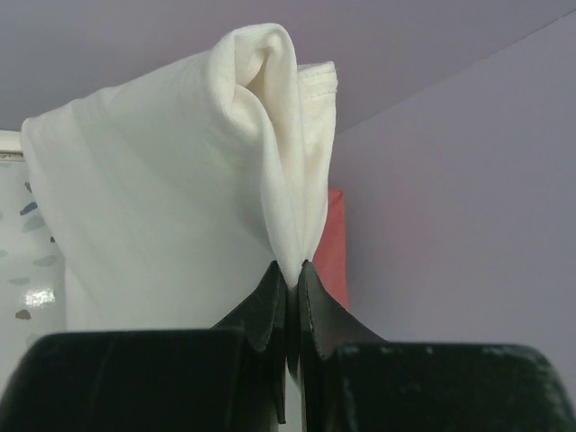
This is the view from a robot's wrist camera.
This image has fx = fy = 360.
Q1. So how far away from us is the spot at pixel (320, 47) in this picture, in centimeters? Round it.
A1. 28

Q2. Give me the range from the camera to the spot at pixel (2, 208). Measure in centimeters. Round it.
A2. 30

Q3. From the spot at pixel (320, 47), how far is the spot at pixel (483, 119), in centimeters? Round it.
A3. 19

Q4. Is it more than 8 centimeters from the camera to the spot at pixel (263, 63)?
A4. yes

